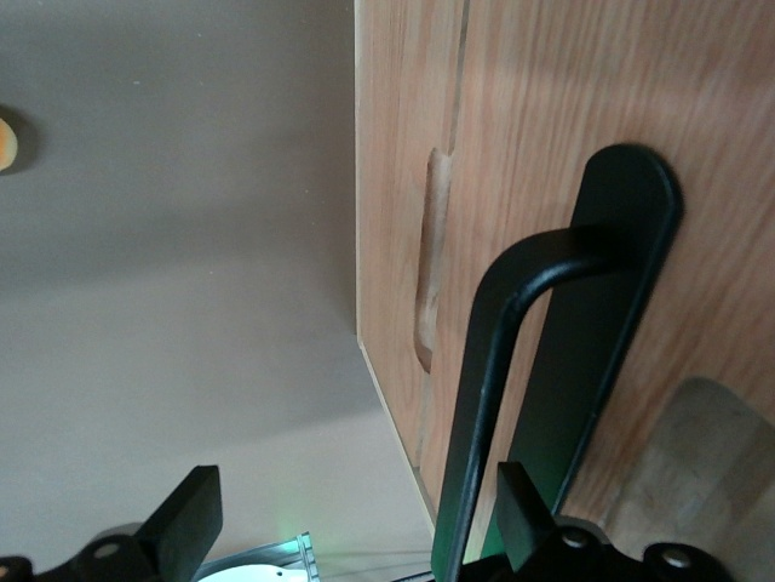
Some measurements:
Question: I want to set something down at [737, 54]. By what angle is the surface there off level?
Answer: 90°

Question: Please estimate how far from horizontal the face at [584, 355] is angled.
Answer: 88°

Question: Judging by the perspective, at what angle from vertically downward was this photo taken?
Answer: 37°

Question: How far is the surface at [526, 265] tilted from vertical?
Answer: 3°

